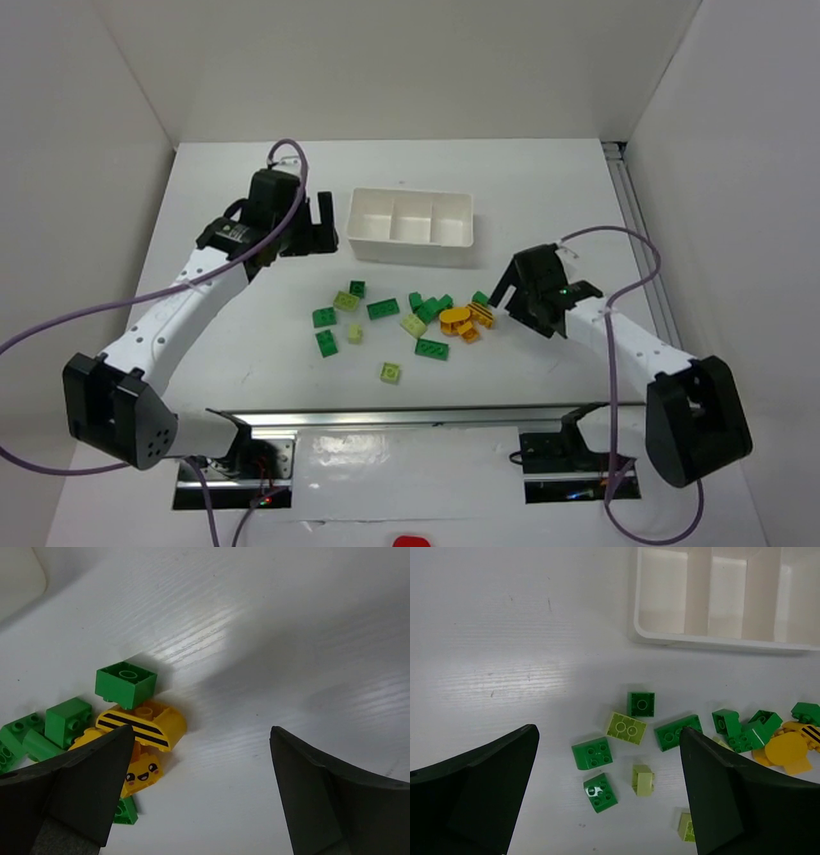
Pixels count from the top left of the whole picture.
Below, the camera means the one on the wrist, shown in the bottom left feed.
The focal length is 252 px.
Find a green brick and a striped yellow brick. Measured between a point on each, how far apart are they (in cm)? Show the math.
Green brick: at (125, 684), depth ≈ 17.0 cm
Striped yellow brick: at (142, 726), depth ≈ 17.9 cm
Offset in the image plane ≈ 3.1 cm
Depth offset = 17.9 - 17.0 = 0.9 cm
Distance = sqrt(offset in the image plane^2 + depth offset^2) = sqrt(3.1^2 + 0.9^2) = 3.2 cm
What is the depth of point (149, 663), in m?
0.194
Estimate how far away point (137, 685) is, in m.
0.171
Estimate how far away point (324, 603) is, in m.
0.148
